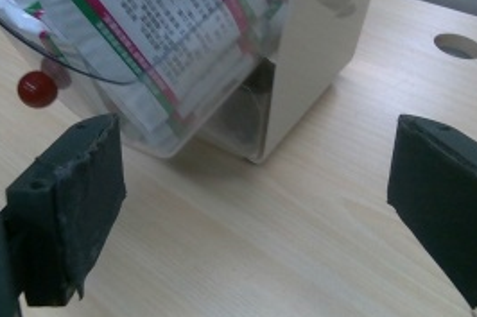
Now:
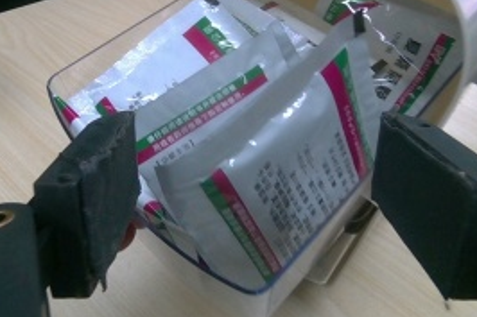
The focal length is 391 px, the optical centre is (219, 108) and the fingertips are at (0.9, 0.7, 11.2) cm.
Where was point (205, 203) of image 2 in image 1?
[79, 16]
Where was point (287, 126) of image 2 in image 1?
out of view
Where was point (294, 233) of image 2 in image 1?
[172, 54]
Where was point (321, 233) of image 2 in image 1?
[202, 61]
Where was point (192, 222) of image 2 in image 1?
[74, 36]
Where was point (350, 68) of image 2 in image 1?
out of view
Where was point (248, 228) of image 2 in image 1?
[124, 42]
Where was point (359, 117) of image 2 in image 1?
out of view
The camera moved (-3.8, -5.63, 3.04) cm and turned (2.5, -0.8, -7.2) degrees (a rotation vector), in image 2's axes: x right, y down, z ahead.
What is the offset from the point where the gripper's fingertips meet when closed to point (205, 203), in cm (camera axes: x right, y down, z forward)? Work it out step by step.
Same point in image 1: (79, 16)
Lens distortion: small
Corrected for the turn = (79, 16) rotated by (-2.5, 0.8, 7.2) degrees = (98, 18)
Parallax in y = 18 - 203 = -185 px
Pixels from centre = 18 - 108 = -90 px
Depth = (focal length * move down - pixels from centre * move ahead) / parallax = (391 * (-5.63) - (-90) * 3.04) / (-185) = (-2201.33 - (-273.6)) / (-185) = -1927.73 / (-185) = 10.4 cm
Right of the camera = (x - centre x) * depth / focal length = (205 - 219) * 10.4 / 391 = -0.4 cm
Down from the camera = (y - centre y) * depth / focal length = (203 - 108) * 10.4 / 391 = 2.5 cm
Offset = (right, down, depth) - fingertips = (-0.4, 2.5, 10.4) - (0.9, 0.7, 11.2) = (-1.3, 1.8, -0.8) cm
Is that point where the fingertips would close? maybe
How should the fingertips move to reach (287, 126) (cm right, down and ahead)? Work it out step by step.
Same point in image 1: out of view, so can't triangulate
Estimated depth ~ 11.2 cm
Right of the camera = (x - centre x) * depth / focal length = (287 - 219) * 11.2 / 391 = 1.9 cm
Down from the camera = (y - centre y) * depth / focal length = (126 - 108) * 11.2 / 391 = 0.5 cm
Offset = (right, down, depth) - fingertips = (1.9, 0.5, 11.2) - (0.9, 0.7, 11.2) = (1.0, -0.2, 0.0) cm
Is that point where the fingertips would close? yes
